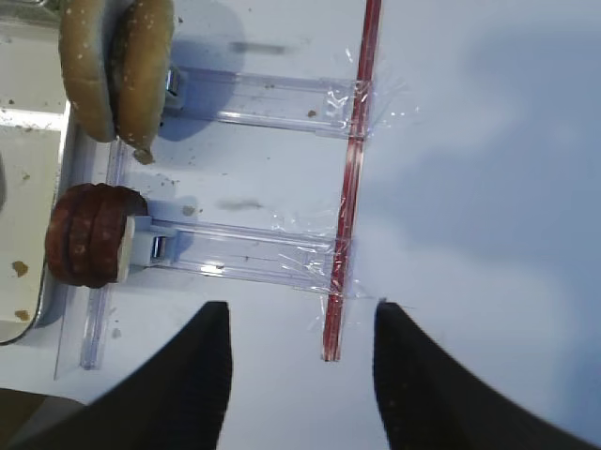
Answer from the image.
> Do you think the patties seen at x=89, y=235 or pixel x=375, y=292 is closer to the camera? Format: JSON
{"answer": "patties seen at x=89, y=235"}
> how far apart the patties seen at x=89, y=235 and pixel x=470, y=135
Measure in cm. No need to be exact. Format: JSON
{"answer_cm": 25}
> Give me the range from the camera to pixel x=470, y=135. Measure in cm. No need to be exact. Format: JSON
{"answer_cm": 31}
